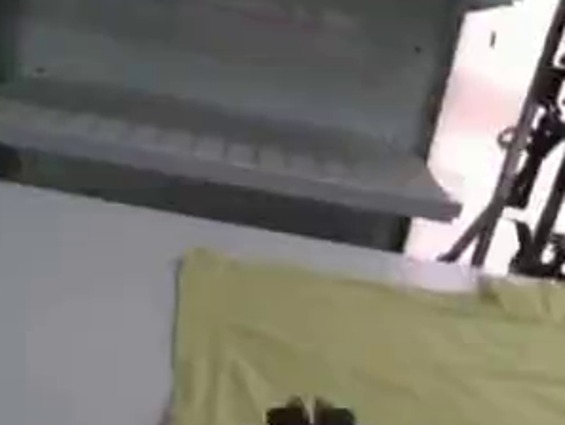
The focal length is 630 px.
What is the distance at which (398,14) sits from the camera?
4.442ft

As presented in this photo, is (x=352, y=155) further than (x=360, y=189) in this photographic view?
Yes

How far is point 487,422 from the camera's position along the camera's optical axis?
1.339 ft

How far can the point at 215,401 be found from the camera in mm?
371

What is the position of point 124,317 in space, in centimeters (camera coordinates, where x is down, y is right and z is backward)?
(7.5, -11.3, -44.1)

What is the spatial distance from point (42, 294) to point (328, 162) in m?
0.791

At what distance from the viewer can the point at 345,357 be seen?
0.450 meters

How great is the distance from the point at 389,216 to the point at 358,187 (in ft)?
1.237

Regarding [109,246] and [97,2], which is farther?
[97,2]

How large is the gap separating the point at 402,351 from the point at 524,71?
1.159 metres

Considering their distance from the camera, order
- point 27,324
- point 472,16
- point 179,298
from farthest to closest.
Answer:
point 472,16 → point 179,298 → point 27,324

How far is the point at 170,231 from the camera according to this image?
600 millimetres

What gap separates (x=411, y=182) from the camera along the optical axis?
1.176m

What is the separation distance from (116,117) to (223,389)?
0.903m

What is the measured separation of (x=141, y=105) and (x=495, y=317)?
928 mm

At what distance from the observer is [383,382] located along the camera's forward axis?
42.8 cm

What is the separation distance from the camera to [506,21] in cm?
143.6

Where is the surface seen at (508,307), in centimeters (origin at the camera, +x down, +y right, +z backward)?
(9.0, 21.2, -58.5)

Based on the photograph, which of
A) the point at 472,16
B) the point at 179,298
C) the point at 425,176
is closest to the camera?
the point at 179,298

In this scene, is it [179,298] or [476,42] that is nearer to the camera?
[179,298]

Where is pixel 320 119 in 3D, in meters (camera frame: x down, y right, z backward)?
(-0.204, 0.083, -1.417)

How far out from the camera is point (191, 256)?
1.811ft

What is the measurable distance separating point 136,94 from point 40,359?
106.7cm
